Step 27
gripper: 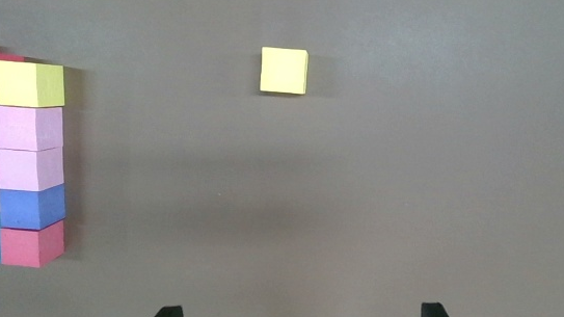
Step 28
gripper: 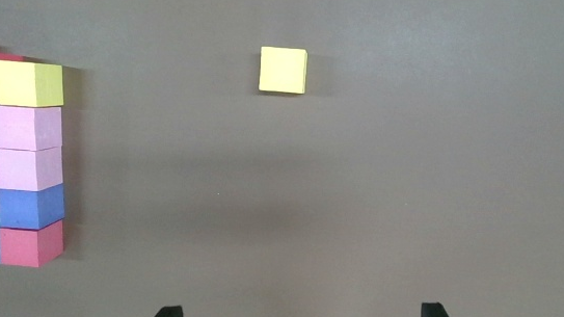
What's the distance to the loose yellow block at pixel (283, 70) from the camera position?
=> The loose yellow block at pixel (283, 70) sits about 22.1 inches away.
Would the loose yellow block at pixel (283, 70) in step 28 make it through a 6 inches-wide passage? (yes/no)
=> yes
